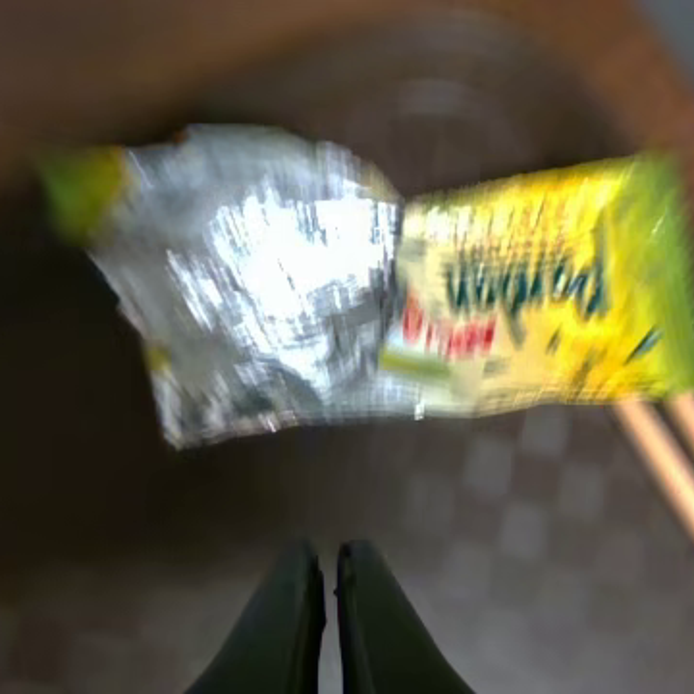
Q: For the tool to point directly at the yellow-green snack wrapper @ (546, 263), does it move up or down in the camera picture?
Options: up | down
A: up
Q: sideways offset the yellow-green snack wrapper @ (546, 263) vs gripper
Options: left 5.4 centimetres | right 5.4 centimetres
A: right 5.4 centimetres
Q: How far ahead of the fingertips, along the approach axis, is the yellow-green snack wrapper @ (546, 263)?
Options: 7.7 centimetres | 3.7 centimetres
A: 7.7 centimetres
